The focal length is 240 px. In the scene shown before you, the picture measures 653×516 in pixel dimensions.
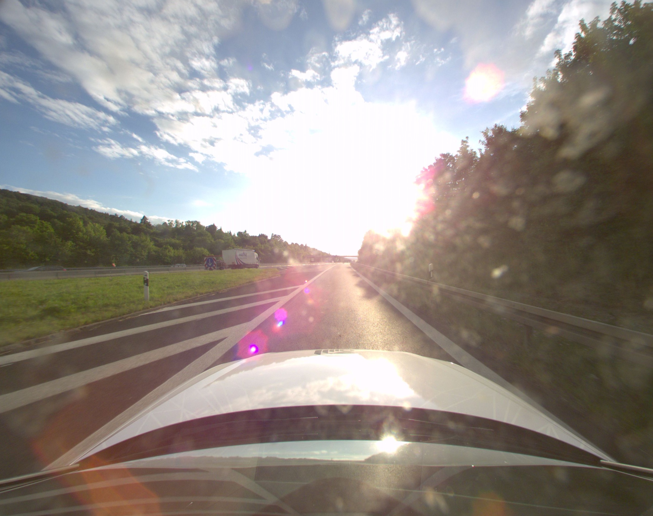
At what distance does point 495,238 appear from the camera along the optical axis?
1152 cm

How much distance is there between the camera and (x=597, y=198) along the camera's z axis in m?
7.49

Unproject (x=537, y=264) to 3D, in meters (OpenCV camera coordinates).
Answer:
(6.92, 0.28, 8.19)

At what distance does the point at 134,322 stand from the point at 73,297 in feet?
12.7

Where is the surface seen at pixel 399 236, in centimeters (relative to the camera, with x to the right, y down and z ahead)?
(827, -239, 2963)

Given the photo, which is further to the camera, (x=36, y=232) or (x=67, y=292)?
(x=36, y=232)

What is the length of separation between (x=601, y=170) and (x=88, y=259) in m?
82.5

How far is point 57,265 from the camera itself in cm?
5196

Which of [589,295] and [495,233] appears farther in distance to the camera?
[495,233]

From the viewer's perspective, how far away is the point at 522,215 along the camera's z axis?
9875mm

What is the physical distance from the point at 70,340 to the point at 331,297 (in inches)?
278

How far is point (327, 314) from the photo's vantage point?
21.6 ft

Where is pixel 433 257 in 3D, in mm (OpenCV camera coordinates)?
(8024, 105, 19224)

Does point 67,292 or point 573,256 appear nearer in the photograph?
point 573,256

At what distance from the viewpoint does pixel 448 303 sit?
7.68 meters

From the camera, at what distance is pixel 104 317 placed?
593 cm

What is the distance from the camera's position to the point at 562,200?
8309mm

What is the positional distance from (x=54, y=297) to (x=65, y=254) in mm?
67473

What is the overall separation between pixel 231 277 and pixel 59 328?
13310 mm

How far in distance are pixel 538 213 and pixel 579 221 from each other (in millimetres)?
1183

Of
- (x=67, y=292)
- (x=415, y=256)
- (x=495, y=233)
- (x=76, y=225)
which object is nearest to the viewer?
(x=67, y=292)

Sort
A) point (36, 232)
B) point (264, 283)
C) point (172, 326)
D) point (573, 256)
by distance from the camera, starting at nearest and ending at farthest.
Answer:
1. point (172, 326)
2. point (573, 256)
3. point (264, 283)
4. point (36, 232)

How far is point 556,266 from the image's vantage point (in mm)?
7743
